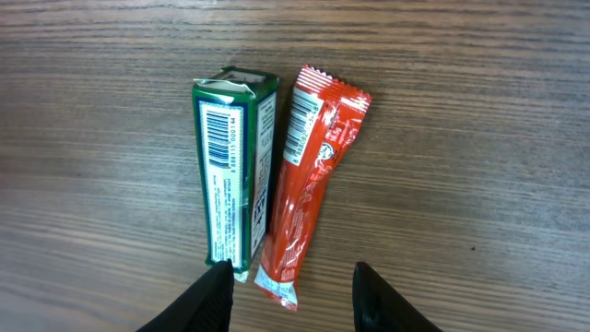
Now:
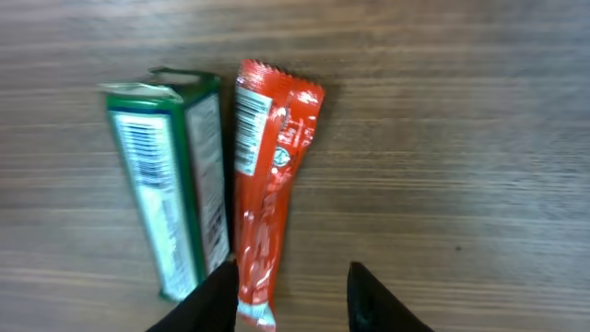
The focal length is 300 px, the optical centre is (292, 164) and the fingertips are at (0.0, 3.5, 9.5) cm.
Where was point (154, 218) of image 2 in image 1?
[215, 193]
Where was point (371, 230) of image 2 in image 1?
[396, 224]
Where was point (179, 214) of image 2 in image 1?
[236, 191]
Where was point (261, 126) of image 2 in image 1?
[311, 123]
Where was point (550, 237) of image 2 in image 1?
[559, 246]
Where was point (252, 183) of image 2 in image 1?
[297, 172]
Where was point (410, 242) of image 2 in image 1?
[429, 238]
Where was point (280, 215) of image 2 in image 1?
[315, 203]
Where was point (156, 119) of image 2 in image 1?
[232, 110]
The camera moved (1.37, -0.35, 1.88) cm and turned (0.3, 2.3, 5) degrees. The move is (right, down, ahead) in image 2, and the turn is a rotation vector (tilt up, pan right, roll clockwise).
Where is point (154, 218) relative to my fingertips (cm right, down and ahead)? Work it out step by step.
In image 1: (215, 193)
Lens distortion: small
With the camera's turn undone = (215, 193) rotated by (-0.3, -2.3, -5) degrees = (205, 202)
Parallax in x = 205 − 154 = 51 px
Pixels from centre = 205 − 292 = -87 px
Depth = (focal length × move right − pixels from centre × move ahead) ÷ parallax = (300 × 1.37 − (-87) × 1.88) ÷ 51 = (411 − (-163.56)) ÷ 51 = 574.56 ÷ 51 = 11.3 cm
Right of the camera = (x − centre x) × depth ÷ focal length = (154 − 292) × 11.3 ÷ 300 = -5.2 cm
Down from the camera = (y − centre y) × depth ÷ focal length = (218 − 164) × 11.3 ÷ 300 = 2.0 cm
Offset = (right, down, depth) − fingertips = (-5.2, 2.0, 11.3) − (0.0, 3.5, 9.5) = (-5.2, -1.5, 1.8) cm
Would closing now pinch that exact spot? no
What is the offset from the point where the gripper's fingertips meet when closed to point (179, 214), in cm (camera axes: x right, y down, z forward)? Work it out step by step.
In image 1: (236, 191)
Lens distortion: small
With the camera's turn undone = (236, 191) rotated by (-0.3, -2.3, -5) degrees = (226, 198)
Parallax in x = 226 − 179 = 47 px
Pixels from centre = 226 − 292 = -66 px
Depth = (focal length × move right − pixels from centre × move ahead) ÷ parallax = (300 × 1.37 − (-66) × 1.88) ÷ 47 = (411 − (-124.08)) ÷ 47 = 535.08 ÷ 47 = 11.4 cm
Right of the camera = (x − centre x) × depth ÷ focal length = (179 − 292) × 11.4 ÷ 300 = -4.3 cm
Down from the camera = (y − centre y) × depth ÷ focal length = (214 − 164) × 11.4 ÷ 300 = 1.9 cm
Offset = (right, down, depth) − fingertips = (-4.3, 1.9, 11.4) − (0.0, 3.5, 9.5) = (-4.3, -1.6, 1.9) cm
Would closing now pinch that exact spot? no
